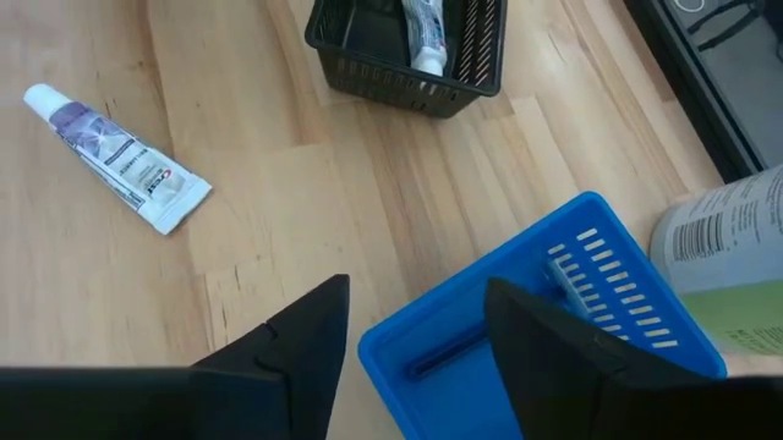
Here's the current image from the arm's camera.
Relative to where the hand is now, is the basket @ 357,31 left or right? Left
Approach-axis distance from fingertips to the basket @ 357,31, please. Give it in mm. About 218 millimeters
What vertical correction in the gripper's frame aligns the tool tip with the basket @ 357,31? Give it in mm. Up 84 millimeters
